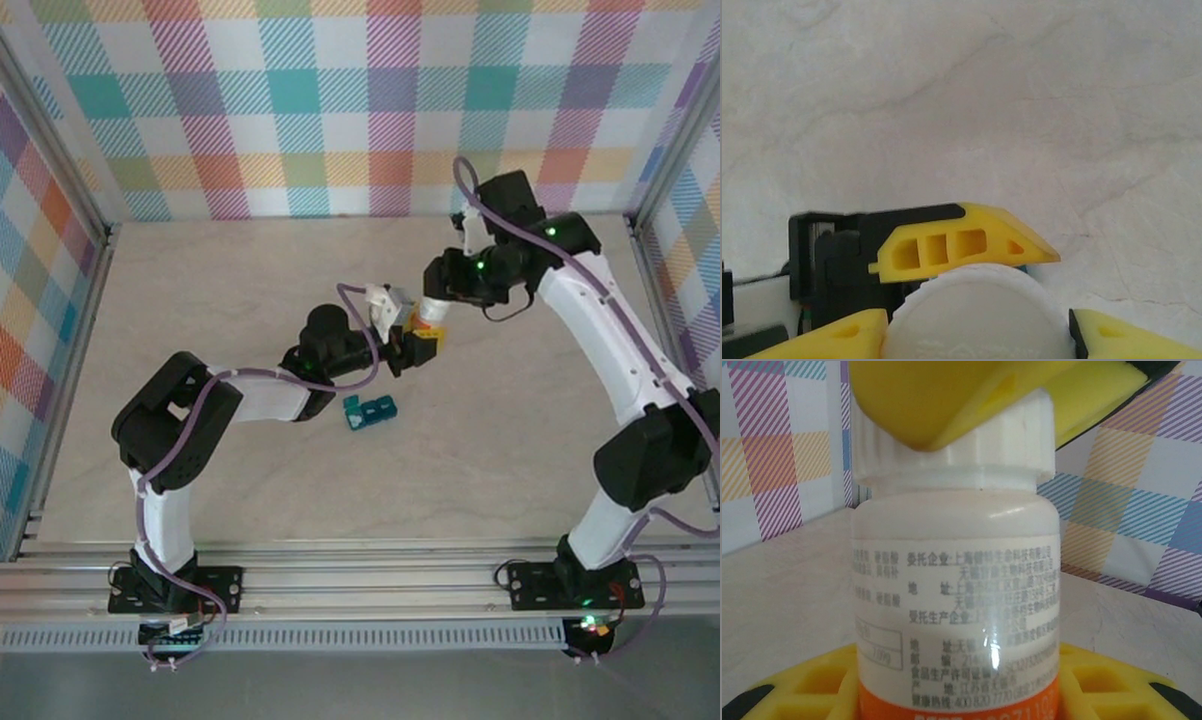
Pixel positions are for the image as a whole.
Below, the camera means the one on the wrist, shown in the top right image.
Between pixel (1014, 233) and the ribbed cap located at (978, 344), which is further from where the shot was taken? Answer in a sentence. Of the ribbed cap located at (978, 344) and pixel (1014, 233), the camera is farther from pixel (1014, 233).
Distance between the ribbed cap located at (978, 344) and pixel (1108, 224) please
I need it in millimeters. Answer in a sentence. The ribbed cap located at (978, 344) and pixel (1108, 224) sit about 262 mm from each other.
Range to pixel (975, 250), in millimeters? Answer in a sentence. In this image, the depth of pixel (975, 250) is roughly 144 mm.
